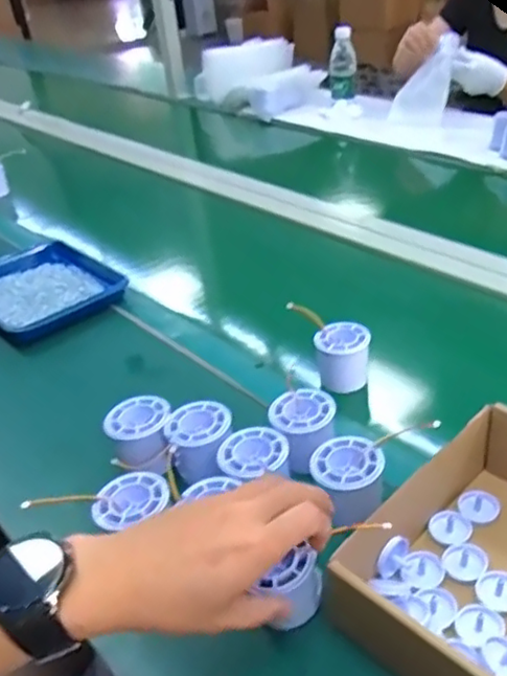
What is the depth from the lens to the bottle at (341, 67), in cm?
151.6
